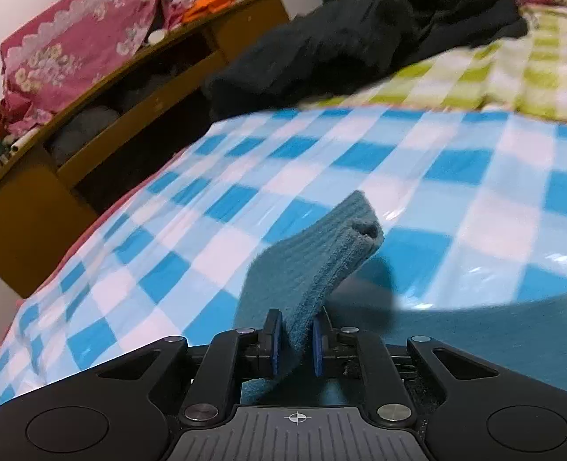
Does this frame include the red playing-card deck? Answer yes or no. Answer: No.
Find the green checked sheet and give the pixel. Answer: (541, 77)
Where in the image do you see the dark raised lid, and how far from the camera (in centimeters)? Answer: Not found.
